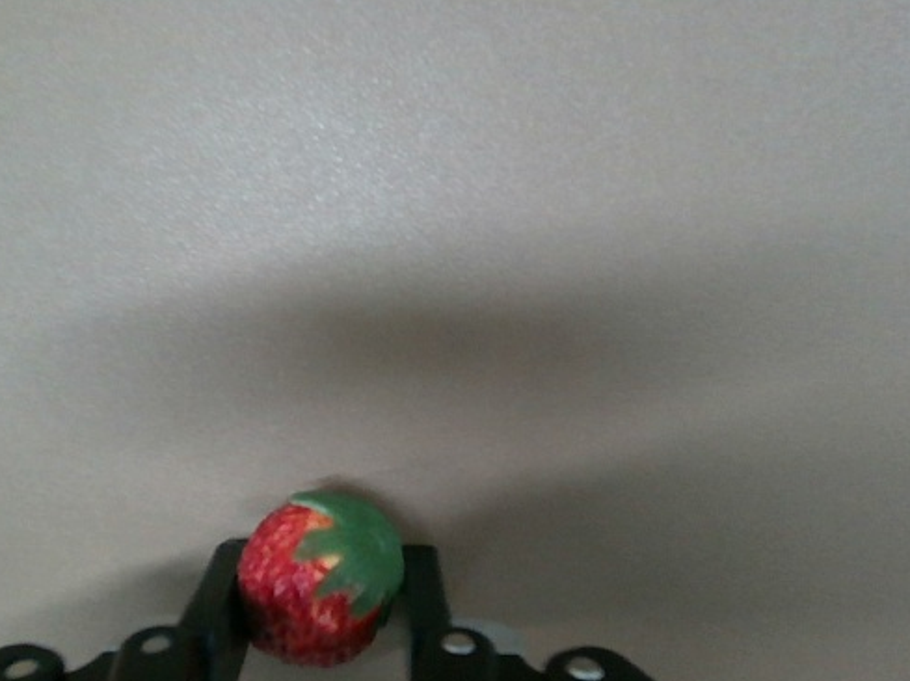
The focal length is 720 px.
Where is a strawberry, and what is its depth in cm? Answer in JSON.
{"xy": [322, 559], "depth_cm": 13.4}
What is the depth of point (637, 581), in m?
0.15
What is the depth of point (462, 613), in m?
0.16
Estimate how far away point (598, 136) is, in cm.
14.6
